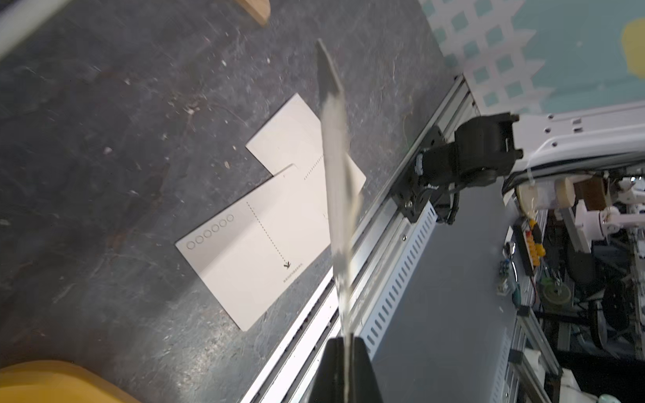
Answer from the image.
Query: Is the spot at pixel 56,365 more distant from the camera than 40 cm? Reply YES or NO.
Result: NO
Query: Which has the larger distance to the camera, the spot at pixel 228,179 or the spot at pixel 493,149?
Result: The spot at pixel 493,149
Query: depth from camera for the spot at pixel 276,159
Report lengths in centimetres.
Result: 29.6 cm
